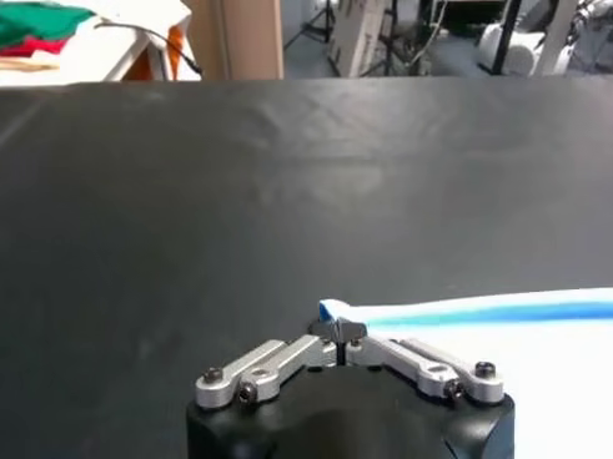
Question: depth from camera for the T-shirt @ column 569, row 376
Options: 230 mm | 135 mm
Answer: 230 mm

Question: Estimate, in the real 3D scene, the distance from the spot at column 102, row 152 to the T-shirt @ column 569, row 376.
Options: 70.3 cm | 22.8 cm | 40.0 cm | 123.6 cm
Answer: 40.0 cm

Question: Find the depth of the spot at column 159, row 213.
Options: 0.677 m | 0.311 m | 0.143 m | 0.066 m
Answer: 0.311 m

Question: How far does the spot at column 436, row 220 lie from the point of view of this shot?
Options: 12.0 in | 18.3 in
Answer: 12.0 in

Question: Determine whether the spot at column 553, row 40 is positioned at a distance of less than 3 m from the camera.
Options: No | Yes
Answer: Yes

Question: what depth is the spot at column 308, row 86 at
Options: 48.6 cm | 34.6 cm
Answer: 48.6 cm

